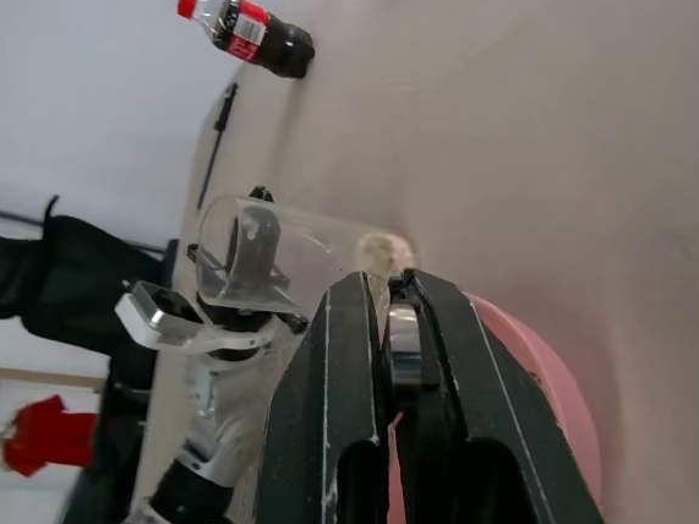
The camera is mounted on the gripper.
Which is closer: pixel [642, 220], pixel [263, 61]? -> Pixel [642, 220].
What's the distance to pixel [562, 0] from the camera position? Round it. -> Approx. 0.25 meters.
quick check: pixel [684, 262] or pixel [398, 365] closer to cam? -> Pixel [398, 365].
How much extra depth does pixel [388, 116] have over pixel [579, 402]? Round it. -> Approx. 0.18 meters.
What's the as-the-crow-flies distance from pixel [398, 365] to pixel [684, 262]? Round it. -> Approx. 0.16 meters.
